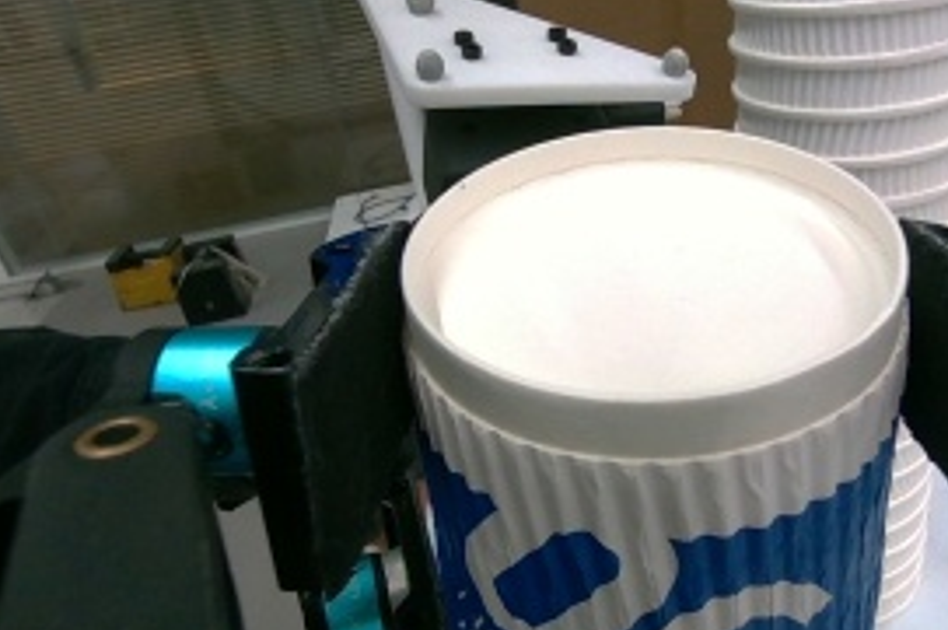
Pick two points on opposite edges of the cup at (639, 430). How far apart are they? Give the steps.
True size ≈ 5.2 cm
Endpoints: (425, 430), (893, 430)
Apparent size = 893 - 425 = 468 px
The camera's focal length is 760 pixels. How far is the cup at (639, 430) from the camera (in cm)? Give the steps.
Distance from the camera = focal length × true size / apparent size = 760 × 5.2 / 468 = 8.4 cm
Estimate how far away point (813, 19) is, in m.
0.218
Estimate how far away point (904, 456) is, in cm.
29.3
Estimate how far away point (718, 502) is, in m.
0.074
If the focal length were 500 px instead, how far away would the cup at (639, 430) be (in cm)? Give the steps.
Distance from the camera = focal length × true size / apparent size = 500 × 5.2 / 468 = 5.6 cm
